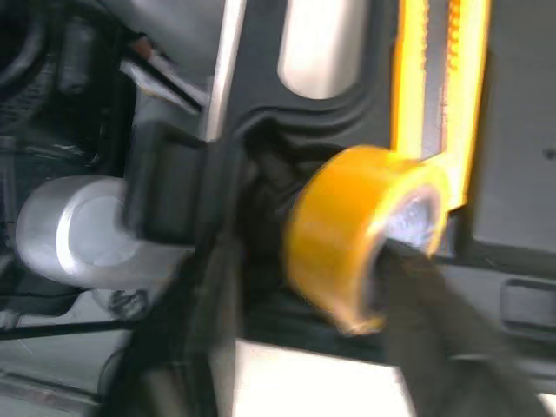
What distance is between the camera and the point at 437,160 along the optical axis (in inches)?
4.17

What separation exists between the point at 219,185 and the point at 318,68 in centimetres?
5.8

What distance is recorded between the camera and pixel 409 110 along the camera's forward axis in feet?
0.35

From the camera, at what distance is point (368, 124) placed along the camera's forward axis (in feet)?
0.35

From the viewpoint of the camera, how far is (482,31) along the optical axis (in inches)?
4.25

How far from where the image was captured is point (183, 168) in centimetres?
9.1

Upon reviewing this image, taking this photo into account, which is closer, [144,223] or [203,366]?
[203,366]

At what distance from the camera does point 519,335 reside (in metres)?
0.10

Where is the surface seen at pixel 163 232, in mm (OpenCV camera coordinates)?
(-29, 5, 87)

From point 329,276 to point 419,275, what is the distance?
0.02 meters

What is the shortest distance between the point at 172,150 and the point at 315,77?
60 mm

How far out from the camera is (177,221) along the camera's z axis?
0.09 m

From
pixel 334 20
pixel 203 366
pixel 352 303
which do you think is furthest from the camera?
pixel 334 20

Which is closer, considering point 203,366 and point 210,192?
point 203,366

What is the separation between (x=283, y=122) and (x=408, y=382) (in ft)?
0.25

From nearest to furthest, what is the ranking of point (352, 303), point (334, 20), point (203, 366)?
point (203, 366) < point (352, 303) < point (334, 20)

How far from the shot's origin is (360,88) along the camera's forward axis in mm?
111

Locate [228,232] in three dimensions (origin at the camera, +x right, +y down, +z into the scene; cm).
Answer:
(-1.3, 0.6, 9.3)

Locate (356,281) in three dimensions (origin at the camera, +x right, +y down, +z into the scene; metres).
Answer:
(0.018, 0.016, 0.078)

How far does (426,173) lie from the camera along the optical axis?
0.08 m

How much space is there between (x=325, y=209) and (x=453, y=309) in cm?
3.3

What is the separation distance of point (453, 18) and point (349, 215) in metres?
0.09

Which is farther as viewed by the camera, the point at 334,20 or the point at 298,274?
the point at 334,20
